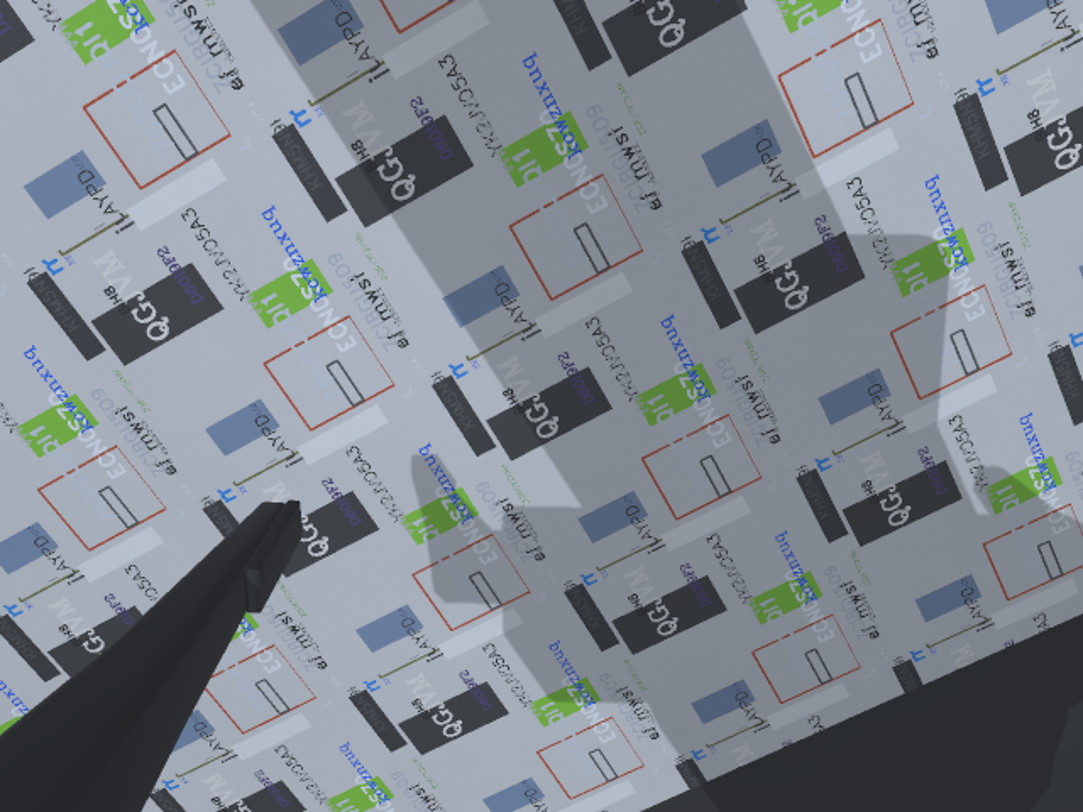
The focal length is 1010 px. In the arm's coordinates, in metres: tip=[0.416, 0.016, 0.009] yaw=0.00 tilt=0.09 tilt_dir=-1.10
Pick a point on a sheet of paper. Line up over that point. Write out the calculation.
Sheet of paper: pixel (538, 373)
Going straight down, the gripper lands at: (638, 360)
Offset right in the image: about -0.019 m
Offset up in the image: about -0.003 m
Image right, in the arm's axes = (cos(yaw), sin(yaw)) = (cos(0.00), sin(0.00)) = (1.000, 0.000)
Image up, in the arm's axes = (-sin(yaw), cos(yaw)) = (0.000, 1.000)
Move = offset right * image right + offset up * image up = -0.019 * (1.000, 0.000) + (-0.003) * (0.000, 1.000) = (-0.019, -0.003) m
Goal = tip + move = (0.416, 0.016) + (-0.019, -0.003) = (0.397, 0.013) m
Length of the move = sqrt((-0.019)^2 + (-0.003)^2) = 0.019 m
Already lined up (within 0.02 m)? 0.019 < 0.02, so yes
